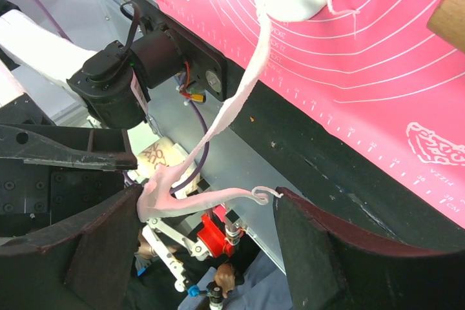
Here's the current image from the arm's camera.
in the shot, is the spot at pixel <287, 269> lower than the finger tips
Yes.
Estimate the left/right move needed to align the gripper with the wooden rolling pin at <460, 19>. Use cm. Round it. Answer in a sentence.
I'd say 9 centimetres to the right.
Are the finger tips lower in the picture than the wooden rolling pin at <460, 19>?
Yes.
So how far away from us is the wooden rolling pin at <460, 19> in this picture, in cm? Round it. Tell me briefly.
9 centimetres from the camera.
